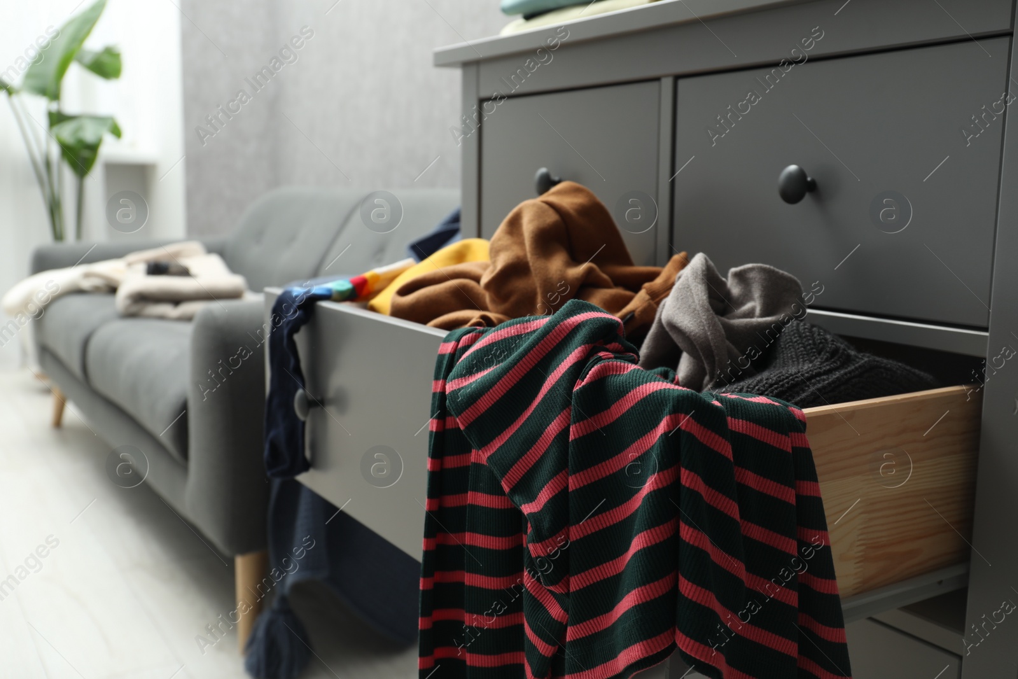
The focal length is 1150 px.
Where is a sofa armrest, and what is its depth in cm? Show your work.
Pixel: (227, 426)
Opposite edges: (227, 301), (231, 554)
Span in the image = √((231 - 227)² + (554 - 301)²) = 253 px
Physical span ≈ 47.4 cm
Depth = focal length · physical span / span in the image = 1150 · 47.4 / 253 = 215.5 cm
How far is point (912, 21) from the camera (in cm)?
133.1
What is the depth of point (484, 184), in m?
1.898
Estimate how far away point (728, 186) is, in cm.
153.0
